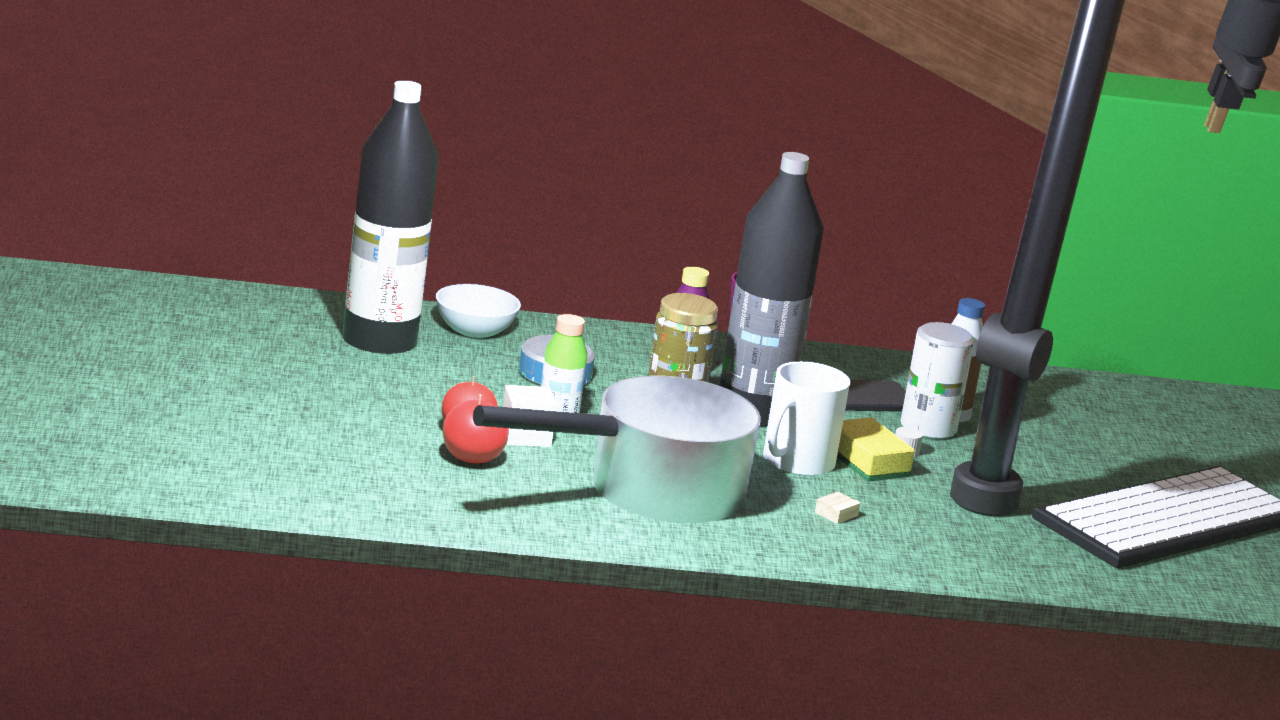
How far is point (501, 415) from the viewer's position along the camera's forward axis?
3.046 metres

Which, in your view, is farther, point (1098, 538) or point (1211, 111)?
point (1211, 111)

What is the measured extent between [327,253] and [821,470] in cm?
232.8

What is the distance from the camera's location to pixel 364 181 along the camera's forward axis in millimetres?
3392

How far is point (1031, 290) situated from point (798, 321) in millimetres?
300

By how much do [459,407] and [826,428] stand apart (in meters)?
0.408

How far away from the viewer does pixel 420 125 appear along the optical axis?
337.8 centimetres

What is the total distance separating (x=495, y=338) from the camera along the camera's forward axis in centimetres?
354.1

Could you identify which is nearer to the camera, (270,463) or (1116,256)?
(270,463)

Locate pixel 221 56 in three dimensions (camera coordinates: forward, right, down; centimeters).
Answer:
(647.4, -90.4, -65.5)

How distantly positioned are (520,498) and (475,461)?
3.05 inches

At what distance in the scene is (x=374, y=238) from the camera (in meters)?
3.402

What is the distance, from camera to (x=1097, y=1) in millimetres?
3106

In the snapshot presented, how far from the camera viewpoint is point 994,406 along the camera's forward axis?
10.608 ft

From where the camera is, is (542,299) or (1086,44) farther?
(542,299)

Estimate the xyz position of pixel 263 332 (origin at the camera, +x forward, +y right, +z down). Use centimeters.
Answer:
(346.3, -43.5, -3.2)

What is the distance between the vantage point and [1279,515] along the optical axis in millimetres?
3339
